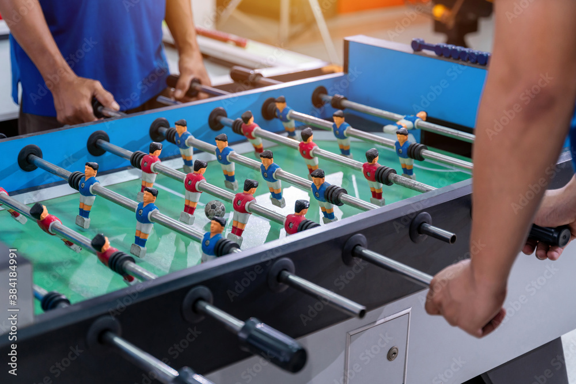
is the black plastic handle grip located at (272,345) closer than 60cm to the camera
no
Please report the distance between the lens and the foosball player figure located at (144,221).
150cm
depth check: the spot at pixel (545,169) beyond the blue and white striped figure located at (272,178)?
no
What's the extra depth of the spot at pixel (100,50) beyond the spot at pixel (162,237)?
58cm
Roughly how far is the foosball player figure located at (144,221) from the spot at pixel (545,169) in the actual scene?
64cm
